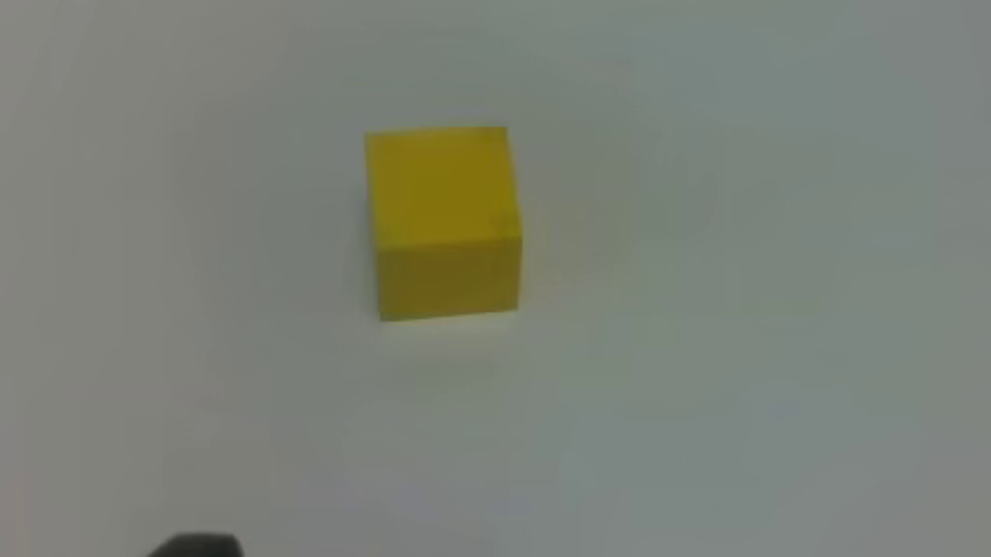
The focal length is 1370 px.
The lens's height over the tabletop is 335 mm.
